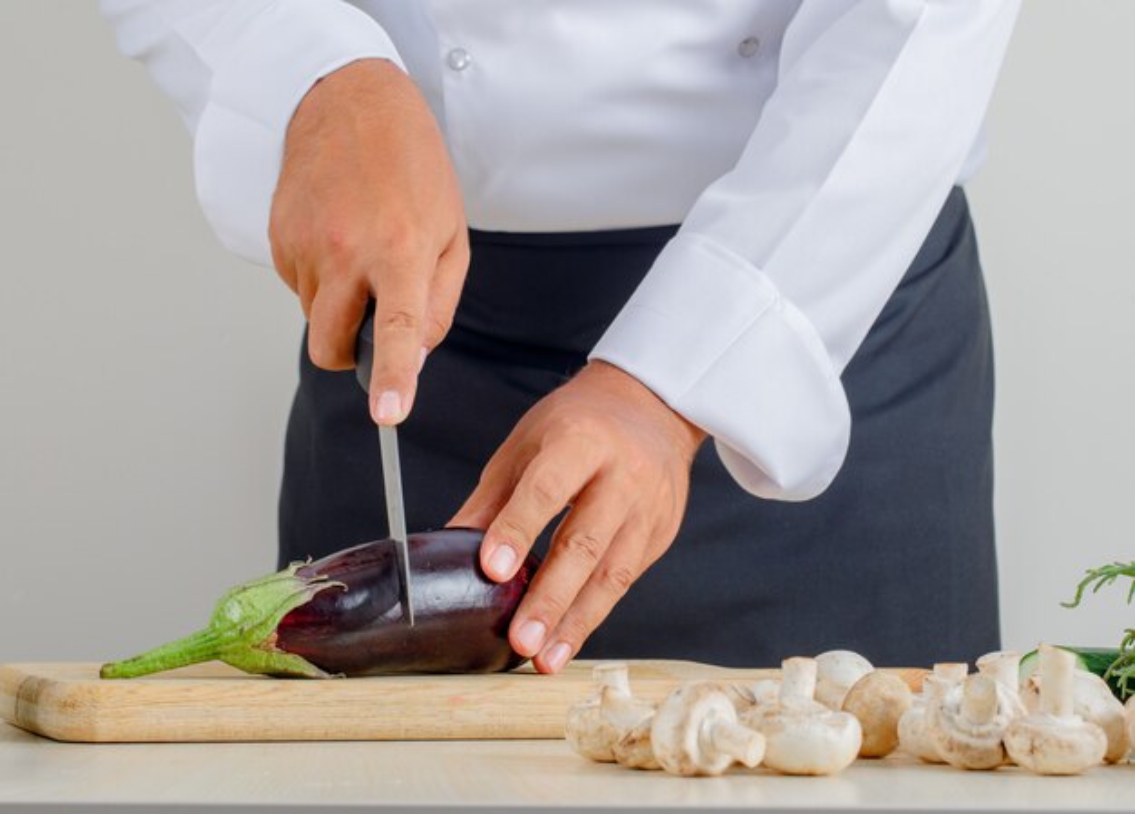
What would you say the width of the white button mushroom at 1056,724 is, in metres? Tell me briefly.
I'd put it at 0.05 metres.
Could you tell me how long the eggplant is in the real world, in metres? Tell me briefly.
About 0.21 metres.
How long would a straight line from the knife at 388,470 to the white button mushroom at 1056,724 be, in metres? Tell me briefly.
Around 0.39 metres.
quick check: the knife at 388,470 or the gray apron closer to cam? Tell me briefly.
The knife is closer.
